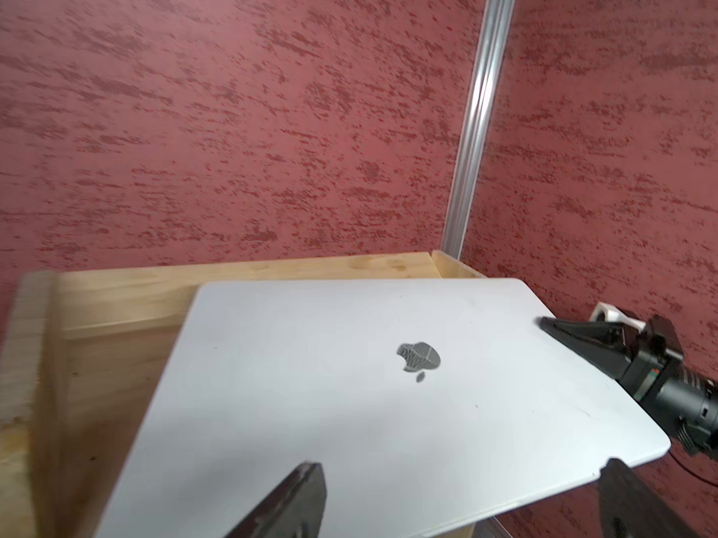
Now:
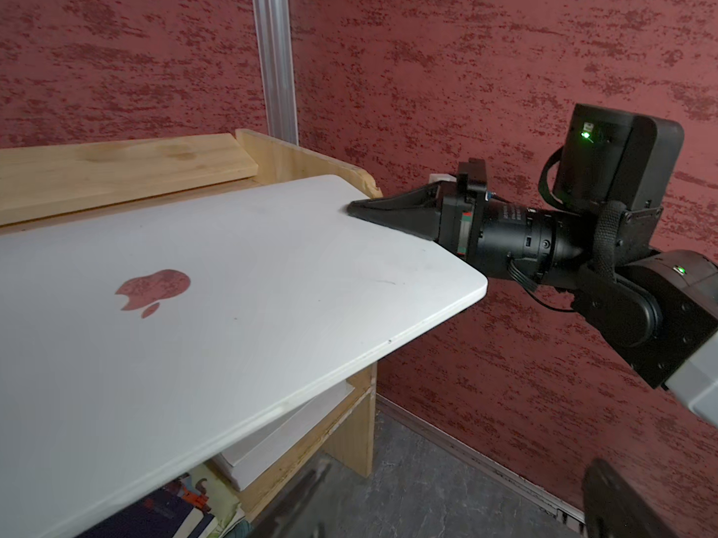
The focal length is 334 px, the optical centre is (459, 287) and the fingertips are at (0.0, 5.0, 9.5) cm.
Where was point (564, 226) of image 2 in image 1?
out of view
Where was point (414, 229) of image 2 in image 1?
[600, 364]
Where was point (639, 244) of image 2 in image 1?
out of view
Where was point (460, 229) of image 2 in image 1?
[644, 380]
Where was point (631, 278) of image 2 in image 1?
out of view
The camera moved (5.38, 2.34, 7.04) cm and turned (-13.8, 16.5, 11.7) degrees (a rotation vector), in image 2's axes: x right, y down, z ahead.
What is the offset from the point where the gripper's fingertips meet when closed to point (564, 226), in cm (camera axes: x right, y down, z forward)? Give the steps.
Same point in image 1: out of view, so can't triangulate
Depth by eye ~ 23.7 cm
Right of the camera ~ 7.4 cm
Down from the camera ~ -4.0 cm
From the fingertips = (right, down, depth) - fingertips = (7.4, -4.0, 23.7) - (0.0, 5.0, 9.5) = (7.4, -9.0, 14.2) cm
Between the fingers? no
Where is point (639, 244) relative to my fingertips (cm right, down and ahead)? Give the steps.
Same point in image 1: out of view, so can't triangulate
Depth by eye ~ 22.2 cm
Right of the camera ~ 12.0 cm
Down from the camera ~ -2.7 cm
From the fingertips = (right, down, depth) - fingertips = (12.0, -2.7, 22.2) - (0.0, 5.0, 9.5) = (12.0, -7.7, 12.7) cm
Between the fingers? no
